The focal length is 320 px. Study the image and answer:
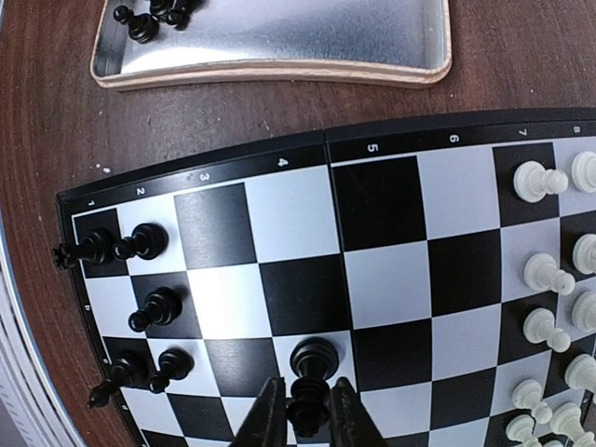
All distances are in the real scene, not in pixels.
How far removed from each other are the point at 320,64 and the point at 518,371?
0.523 ft

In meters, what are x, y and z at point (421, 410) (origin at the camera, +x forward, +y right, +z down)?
(0.119, 0.054, 0.086)

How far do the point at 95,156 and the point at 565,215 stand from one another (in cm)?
22.8

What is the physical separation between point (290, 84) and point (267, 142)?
0.03m

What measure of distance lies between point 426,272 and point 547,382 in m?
0.10

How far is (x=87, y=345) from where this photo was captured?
0.521ft

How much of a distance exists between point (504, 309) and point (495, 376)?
0.03 metres

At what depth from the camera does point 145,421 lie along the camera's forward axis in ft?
0.46

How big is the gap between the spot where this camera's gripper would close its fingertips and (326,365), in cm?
1.9

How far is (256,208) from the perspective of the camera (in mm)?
118

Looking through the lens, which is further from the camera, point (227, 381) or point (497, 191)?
point (227, 381)

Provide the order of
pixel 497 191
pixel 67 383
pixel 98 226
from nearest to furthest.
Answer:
pixel 497 191, pixel 98 226, pixel 67 383

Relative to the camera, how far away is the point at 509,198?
10.5 centimetres

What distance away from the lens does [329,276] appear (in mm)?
117

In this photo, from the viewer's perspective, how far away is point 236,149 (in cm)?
11.7

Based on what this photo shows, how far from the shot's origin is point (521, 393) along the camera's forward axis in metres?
0.11

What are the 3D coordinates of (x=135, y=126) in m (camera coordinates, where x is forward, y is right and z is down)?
(0.137, -0.083, -0.047)

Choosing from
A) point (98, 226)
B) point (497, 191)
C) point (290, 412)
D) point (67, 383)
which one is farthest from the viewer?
point (67, 383)

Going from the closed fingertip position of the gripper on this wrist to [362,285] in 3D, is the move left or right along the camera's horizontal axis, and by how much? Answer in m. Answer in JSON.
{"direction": "right", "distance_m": 0.021}

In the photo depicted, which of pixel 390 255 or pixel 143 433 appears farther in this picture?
pixel 143 433

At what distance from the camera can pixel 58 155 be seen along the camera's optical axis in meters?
0.14

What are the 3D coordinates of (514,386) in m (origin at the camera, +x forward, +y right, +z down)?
(0.113, 0.101, 0.079)

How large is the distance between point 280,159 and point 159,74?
0.07m

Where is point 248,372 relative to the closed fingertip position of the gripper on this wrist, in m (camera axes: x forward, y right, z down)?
(0.034, -0.026, 0.012)

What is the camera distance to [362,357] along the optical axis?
0.12 metres

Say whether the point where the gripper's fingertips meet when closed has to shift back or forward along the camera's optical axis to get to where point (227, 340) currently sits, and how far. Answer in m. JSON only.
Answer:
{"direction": "forward", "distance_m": 0.033}
